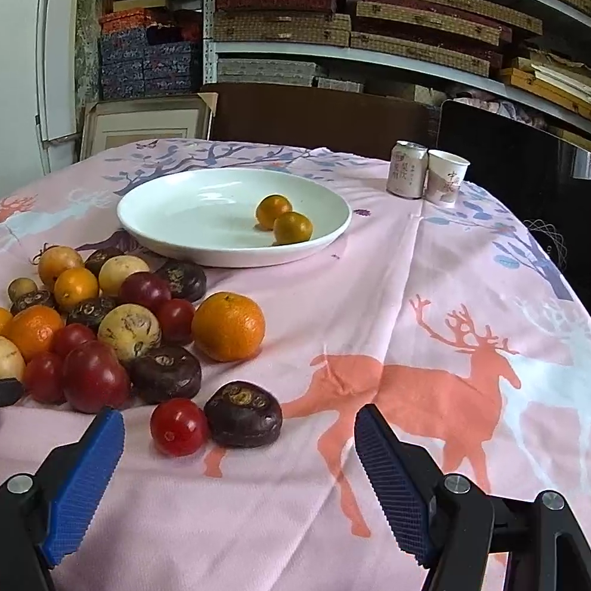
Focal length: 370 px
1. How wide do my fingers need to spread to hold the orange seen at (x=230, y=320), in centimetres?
4.5 centimetres.
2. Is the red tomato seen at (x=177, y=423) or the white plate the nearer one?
The red tomato.
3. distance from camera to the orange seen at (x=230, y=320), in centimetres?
22.2 centimetres.
